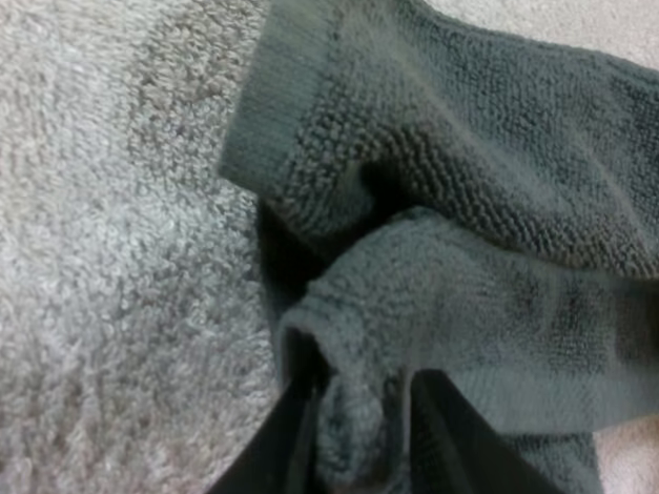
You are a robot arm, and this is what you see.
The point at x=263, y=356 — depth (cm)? 14.2 centimetres.
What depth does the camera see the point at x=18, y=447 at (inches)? 4.3 inches.
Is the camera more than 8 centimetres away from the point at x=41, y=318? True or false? True.
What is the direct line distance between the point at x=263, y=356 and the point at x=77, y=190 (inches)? 2.0 inches.
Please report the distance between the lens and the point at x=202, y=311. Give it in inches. 5.3 inches.
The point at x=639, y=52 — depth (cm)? 26.5 centimetres.
